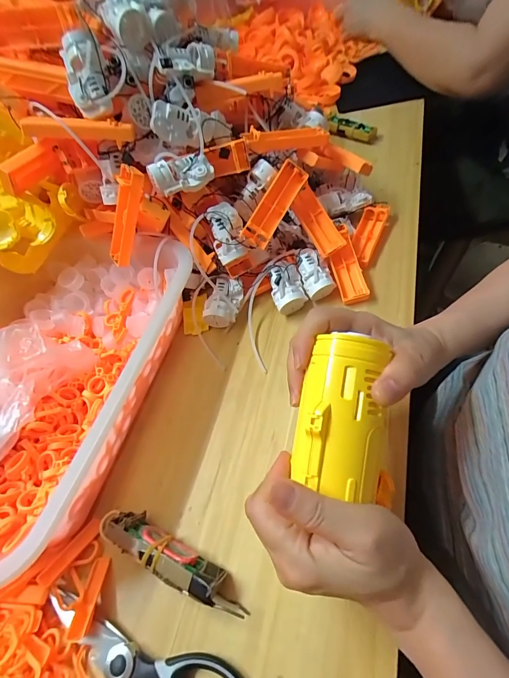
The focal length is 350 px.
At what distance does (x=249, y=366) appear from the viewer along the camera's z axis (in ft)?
1.35

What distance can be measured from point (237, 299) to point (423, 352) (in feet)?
0.81

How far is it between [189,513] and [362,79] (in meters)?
0.91

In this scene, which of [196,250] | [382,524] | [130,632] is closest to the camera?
[382,524]

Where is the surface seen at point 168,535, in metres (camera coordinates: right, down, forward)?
(-0.078, 0.177, 0.311)

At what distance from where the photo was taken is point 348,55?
819 mm

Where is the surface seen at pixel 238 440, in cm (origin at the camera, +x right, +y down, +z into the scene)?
(-1.6, 10.6, 36.1)

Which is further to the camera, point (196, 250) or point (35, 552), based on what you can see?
point (196, 250)

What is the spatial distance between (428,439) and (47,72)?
0.58 metres

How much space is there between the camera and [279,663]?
0.856 feet

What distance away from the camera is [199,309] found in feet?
1.48

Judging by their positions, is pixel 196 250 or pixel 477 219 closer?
pixel 196 250

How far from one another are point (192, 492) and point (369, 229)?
0.42m

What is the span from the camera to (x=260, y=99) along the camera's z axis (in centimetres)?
46.3

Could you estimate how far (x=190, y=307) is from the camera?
45.6cm

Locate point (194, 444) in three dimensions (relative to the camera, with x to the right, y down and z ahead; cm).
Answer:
(-6.5, 11.6, 37.9)

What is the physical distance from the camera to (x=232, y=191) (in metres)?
0.47

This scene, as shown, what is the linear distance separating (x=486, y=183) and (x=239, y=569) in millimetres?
816

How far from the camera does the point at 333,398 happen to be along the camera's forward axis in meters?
0.22

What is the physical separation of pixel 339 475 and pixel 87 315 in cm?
37.9

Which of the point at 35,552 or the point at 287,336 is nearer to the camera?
the point at 35,552

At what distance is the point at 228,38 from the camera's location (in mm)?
453

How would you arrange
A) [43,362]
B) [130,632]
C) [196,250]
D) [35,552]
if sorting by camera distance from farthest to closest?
[196,250]
[43,362]
[130,632]
[35,552]
